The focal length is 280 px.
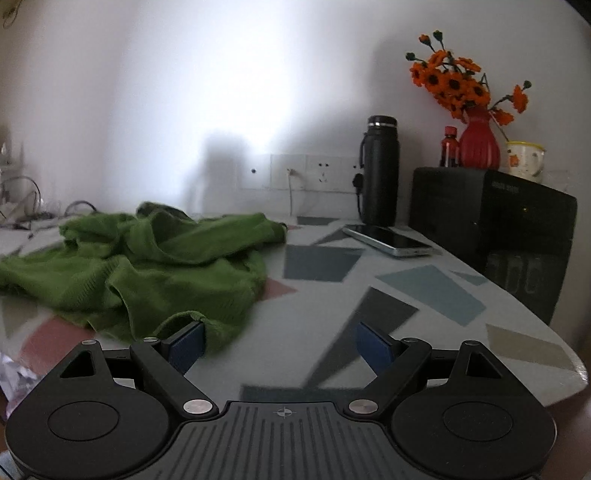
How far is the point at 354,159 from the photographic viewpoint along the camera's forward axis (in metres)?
0.668

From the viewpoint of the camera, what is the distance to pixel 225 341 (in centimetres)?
17.2

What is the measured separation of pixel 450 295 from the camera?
0.256 meters

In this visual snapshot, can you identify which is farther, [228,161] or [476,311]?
[228,161]

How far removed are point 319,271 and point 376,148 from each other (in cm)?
38.9

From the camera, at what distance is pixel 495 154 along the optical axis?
507mm

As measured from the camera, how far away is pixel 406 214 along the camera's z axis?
26.49 inches

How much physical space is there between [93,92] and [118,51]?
0.154 metres

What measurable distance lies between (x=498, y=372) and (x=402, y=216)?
2.148ft

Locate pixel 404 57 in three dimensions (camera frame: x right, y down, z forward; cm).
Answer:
(29.3, -48.6, 59.1)

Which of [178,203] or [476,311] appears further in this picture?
[178,203]

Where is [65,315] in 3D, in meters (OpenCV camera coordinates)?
(-0.192, 0.060, 0.170)

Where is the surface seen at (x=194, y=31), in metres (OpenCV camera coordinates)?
(-0.273, -0.597, 0.595)

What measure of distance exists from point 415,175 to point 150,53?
2.655ft

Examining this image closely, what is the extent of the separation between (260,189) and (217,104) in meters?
0.254

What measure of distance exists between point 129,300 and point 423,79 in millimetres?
691

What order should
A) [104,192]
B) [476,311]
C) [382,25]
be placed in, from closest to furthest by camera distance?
[476,311]
[382,25]
[104,192]

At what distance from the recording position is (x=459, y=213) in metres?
0.430

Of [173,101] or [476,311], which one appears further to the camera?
[173,101]

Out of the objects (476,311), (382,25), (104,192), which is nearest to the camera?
(476,311)

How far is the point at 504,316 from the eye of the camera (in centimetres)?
20.4

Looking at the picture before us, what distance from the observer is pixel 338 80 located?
623 mm

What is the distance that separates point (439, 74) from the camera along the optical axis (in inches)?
19.35
